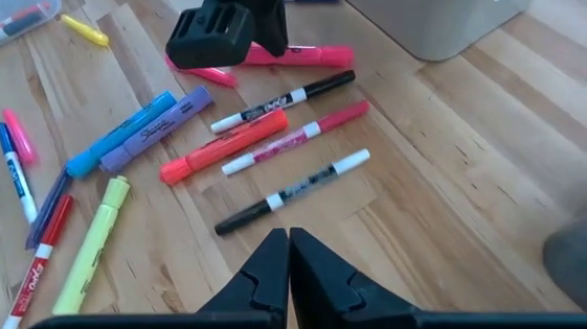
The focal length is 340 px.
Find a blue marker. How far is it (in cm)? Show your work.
Position in the image: (83, 163)
Edge pixels: (69, 174), (170, 94)
Size in pixels = √((170 - 69)² + (174 - 94)²) = 129 px
True size ≈ 11.9 cm
Depth = focal length · true size / size in pixels = 340 · 11.9 / 129 = 31.4 cm
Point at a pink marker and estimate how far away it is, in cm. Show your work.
Position in the image: (339, 118)
Edge pixels: (224, 172), (368, 103)
Size in pixels = √((368 - 224)² + (172 - 103)²) = 160 px
True size ≈ 13.8 cm
Depth = focal length · true size / size in pixels = 340 · 13.8 / 160 = 29.3 cm
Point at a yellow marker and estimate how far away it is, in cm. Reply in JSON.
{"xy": [69, 301], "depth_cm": 26.4}
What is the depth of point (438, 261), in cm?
23.6
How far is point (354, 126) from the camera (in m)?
0.288
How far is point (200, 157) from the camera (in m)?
0.295
